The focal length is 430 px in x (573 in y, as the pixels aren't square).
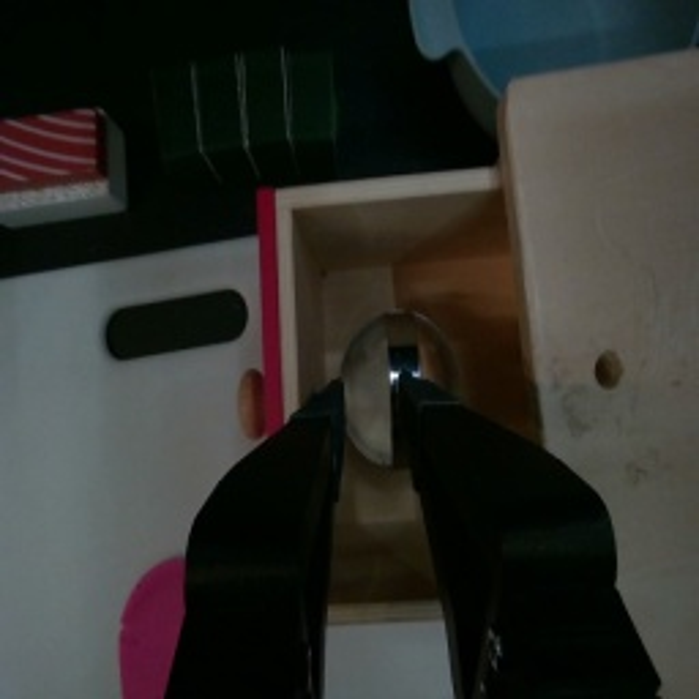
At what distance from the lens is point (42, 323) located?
0.236 m

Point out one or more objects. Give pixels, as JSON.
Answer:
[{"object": "cutter", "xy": [402, 353]}, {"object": "drawer", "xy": [342, 260]}]

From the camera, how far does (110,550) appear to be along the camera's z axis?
22.9 centimetres

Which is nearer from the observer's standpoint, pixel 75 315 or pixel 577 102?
pixel 577 102

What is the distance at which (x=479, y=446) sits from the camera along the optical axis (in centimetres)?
9.3

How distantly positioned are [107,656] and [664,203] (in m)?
0.292

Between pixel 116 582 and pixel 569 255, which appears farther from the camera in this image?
pixel 116 582

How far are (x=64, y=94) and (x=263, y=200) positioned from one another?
179mm

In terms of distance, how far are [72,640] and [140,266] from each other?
155 millimetres

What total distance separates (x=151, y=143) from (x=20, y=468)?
0.502 ft

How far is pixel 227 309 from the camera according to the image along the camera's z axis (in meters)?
0.232

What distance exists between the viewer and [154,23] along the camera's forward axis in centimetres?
24.2

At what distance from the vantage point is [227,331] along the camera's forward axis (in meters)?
0.232

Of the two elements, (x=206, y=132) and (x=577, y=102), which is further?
(x=206, y=132)

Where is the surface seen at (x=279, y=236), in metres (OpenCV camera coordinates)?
(-0.023, -0.028, 0.143)

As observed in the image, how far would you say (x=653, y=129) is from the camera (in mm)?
135

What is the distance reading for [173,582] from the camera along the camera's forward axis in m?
0.225

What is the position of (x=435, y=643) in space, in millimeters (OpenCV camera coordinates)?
(44, 113, 218)
